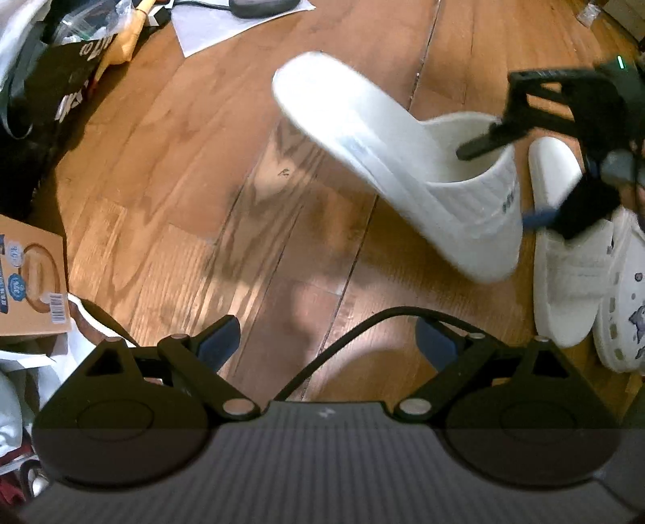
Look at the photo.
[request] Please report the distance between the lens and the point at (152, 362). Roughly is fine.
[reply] 3 inches
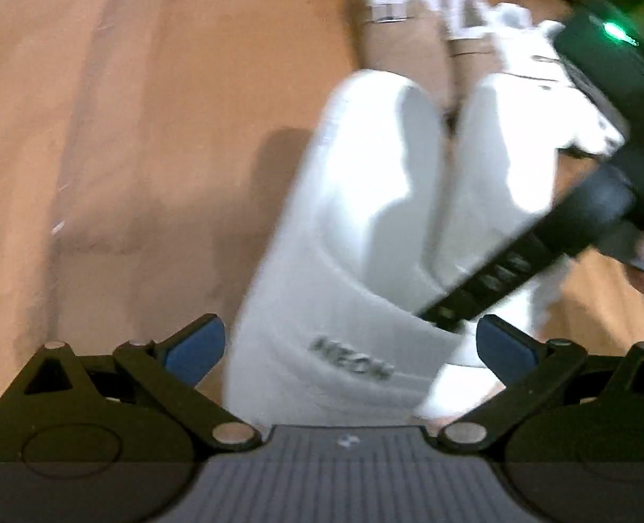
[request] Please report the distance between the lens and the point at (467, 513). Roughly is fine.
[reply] 2 inches
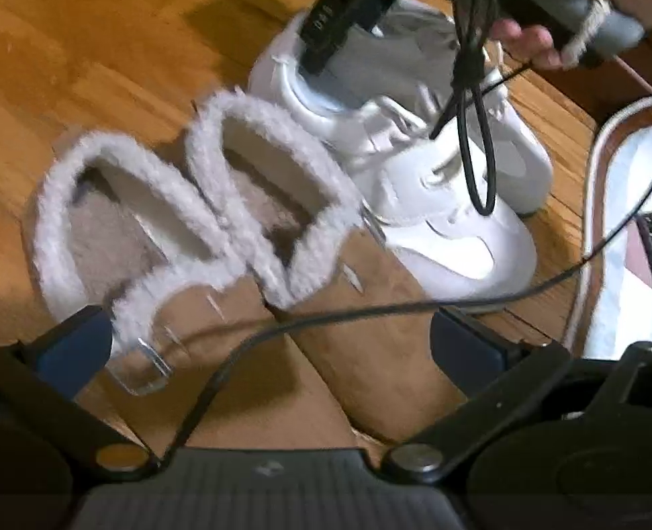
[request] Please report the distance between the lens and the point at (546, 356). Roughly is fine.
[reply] 4 inches
